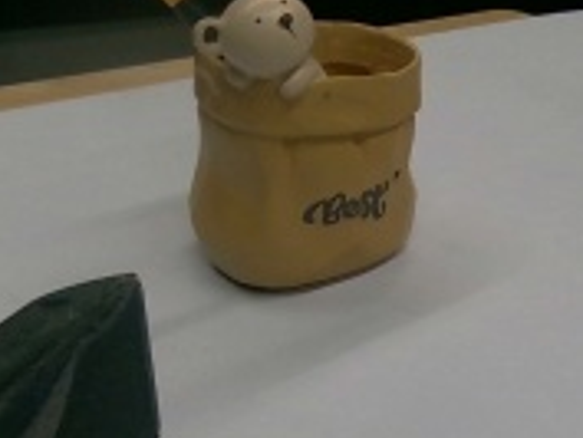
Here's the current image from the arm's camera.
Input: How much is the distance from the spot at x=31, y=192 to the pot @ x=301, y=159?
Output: 5.9 inches.
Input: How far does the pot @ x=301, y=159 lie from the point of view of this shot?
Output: 9.3 inches.
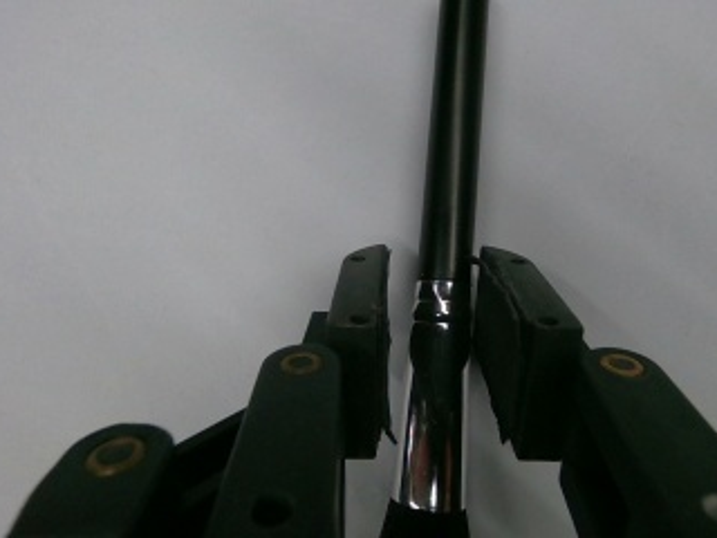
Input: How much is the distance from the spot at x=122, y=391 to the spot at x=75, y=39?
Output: 3.6 inches.
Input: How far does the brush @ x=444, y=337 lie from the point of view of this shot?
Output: 3.4 inches.
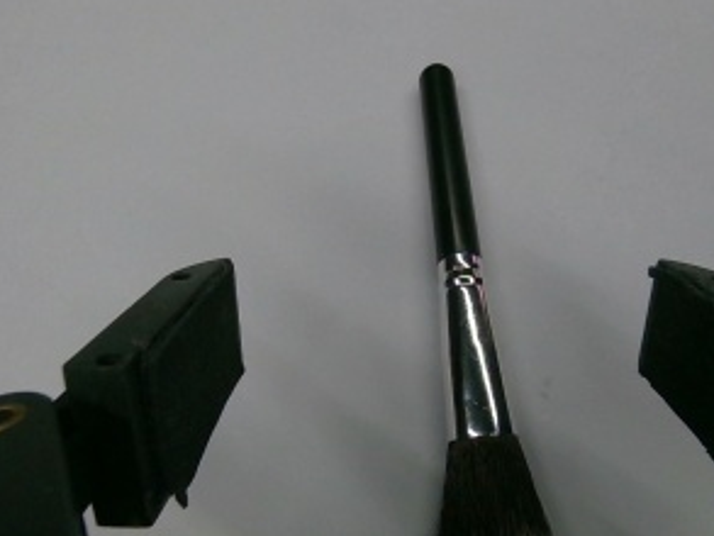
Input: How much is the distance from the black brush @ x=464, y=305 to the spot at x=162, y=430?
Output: 3.2 inches.
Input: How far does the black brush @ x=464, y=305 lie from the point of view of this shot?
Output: 5.1 inches.
